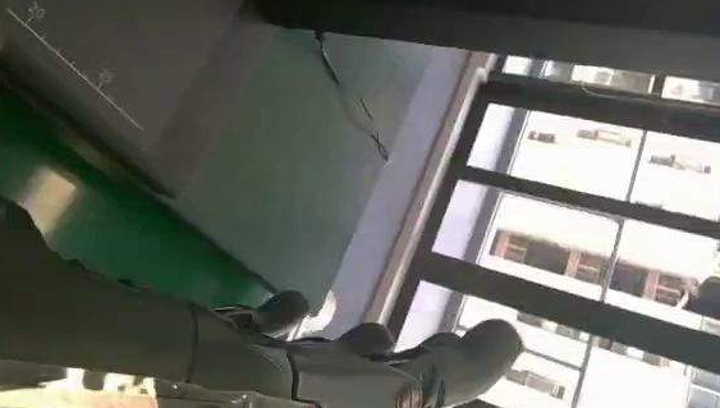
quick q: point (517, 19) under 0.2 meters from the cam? nope
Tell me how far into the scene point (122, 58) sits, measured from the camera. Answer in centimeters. approximately 30.5 centimeters
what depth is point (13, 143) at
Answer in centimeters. approximately 30.6 centimeters
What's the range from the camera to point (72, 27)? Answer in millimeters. approximately 275 millimeters
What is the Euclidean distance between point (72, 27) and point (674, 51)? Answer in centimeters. approximately 30.6 centimeters
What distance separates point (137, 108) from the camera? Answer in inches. approximately 12.8 inches
